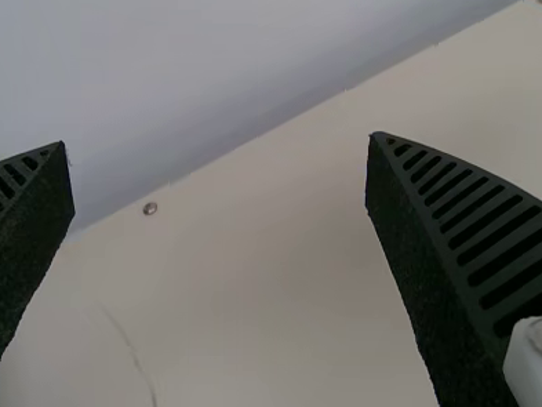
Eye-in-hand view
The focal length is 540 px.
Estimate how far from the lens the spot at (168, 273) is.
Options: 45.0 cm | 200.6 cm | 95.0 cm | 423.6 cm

45.0 cm

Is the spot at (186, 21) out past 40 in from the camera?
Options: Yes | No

No

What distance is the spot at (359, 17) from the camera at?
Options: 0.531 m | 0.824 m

0.531 m

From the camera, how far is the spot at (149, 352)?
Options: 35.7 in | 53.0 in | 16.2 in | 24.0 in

16.2 in

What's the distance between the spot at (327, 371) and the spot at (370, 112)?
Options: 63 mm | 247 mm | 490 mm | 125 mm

247 mm

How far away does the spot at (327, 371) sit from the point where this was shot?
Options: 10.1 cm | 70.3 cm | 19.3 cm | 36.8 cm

36.8 cm

